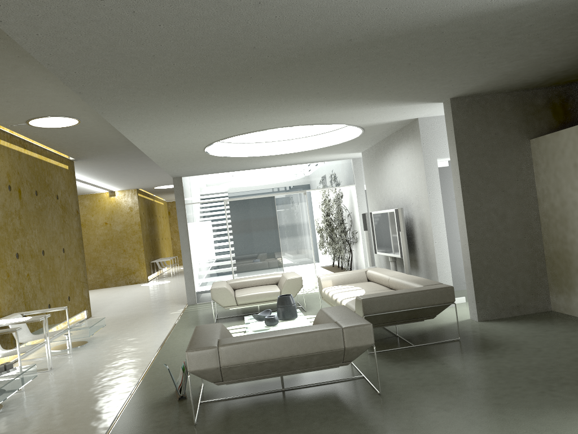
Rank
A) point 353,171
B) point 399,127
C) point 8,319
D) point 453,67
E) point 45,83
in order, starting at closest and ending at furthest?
point 453,67 → point 45,83 → point 8,319 → point 399,127 → point 353,171

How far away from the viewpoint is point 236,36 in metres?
3.30

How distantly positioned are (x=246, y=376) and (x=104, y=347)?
3.95 metres

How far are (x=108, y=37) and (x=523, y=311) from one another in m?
5.44

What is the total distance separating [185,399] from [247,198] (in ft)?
21.5

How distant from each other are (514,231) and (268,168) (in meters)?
5.84

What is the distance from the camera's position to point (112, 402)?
4.61 m

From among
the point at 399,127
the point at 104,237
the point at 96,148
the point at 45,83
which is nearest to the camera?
the point at 45,83

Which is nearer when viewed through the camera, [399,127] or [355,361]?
[355,361]

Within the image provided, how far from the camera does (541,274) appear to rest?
610 cm

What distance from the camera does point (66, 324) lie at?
7789 mm

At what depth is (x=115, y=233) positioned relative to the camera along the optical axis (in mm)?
17337

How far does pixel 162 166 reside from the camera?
8.83 meters

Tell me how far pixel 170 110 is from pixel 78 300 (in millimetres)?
6257

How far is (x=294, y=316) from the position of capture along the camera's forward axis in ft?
21.3

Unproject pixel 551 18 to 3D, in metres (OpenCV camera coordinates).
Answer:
(1.93, -1.46, 3.68)

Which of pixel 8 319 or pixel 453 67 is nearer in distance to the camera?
pixel 453 67

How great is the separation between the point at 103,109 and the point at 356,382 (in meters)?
3.37

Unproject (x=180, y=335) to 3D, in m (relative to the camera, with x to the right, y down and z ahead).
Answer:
(-1.58, 1.74, 7.33)

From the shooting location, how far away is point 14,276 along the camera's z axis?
716cm

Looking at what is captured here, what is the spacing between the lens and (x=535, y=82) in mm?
5721

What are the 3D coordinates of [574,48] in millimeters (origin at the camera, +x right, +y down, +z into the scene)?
(2592, -1528, 4538)

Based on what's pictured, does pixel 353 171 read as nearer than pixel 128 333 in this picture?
No
